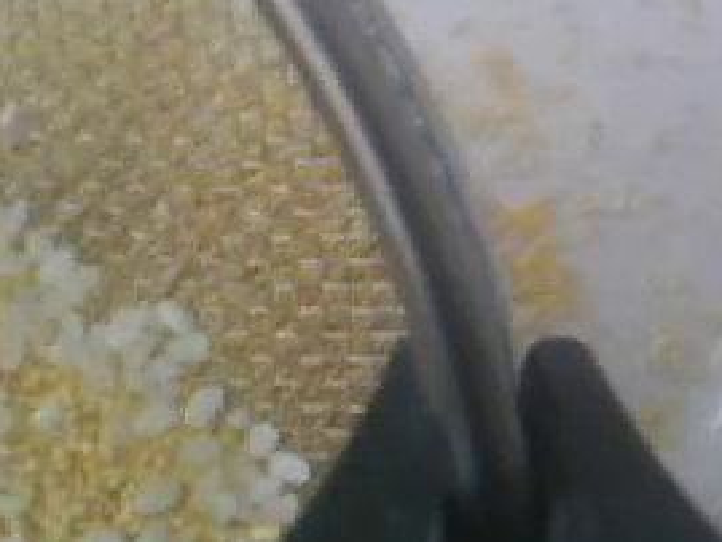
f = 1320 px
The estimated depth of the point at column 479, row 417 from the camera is 95 millimeters.
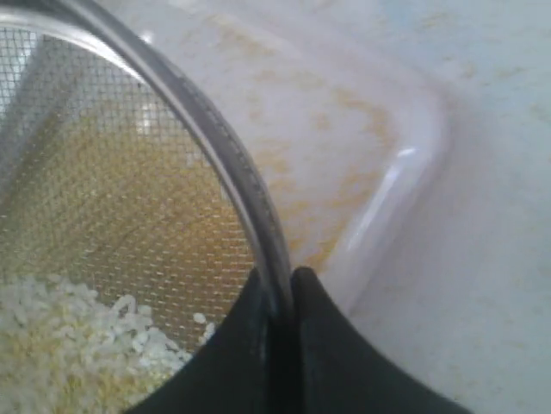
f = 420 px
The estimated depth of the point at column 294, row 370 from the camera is 92 millimeters.
